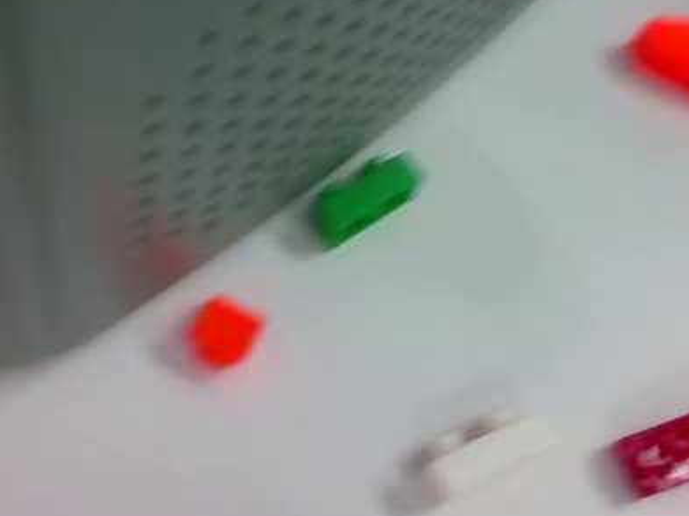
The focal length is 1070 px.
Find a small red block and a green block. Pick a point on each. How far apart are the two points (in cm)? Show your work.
Small red block: at (224, 331), depth ≈ 27.2 cm
Green block: at (349, 206), depth ≈ 29.4 cm
Offset in the image plane ≈ 4.4 cm
Depth offset = 29.4 - 27.2 = 2.2 cm
Distance = √(offset in the image plane² + depth offset²) = √(4.4² + 2.2²) = 4.9 cm
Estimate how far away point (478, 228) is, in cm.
31.2
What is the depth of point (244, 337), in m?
0.271
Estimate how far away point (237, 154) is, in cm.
22.9
